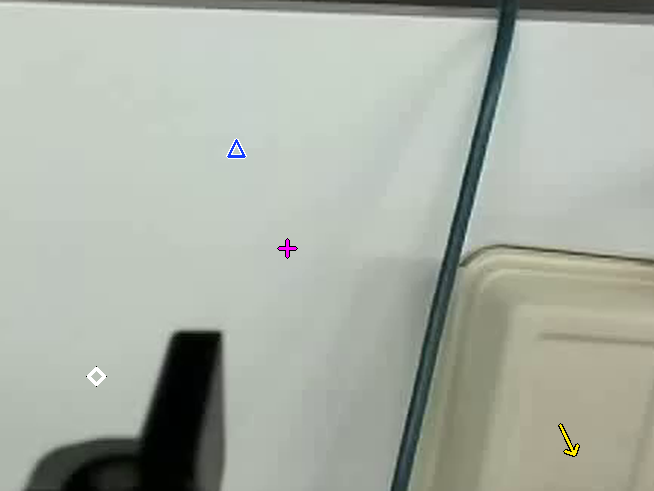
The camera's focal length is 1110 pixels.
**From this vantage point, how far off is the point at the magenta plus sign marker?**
61.8 centimetres

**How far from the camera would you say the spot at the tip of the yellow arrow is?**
59.5 centimetres

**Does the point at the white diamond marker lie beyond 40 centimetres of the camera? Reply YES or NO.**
YES

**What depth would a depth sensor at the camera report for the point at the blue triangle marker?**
59.7 centimetres

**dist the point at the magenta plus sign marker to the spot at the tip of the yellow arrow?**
19.2 centimetres

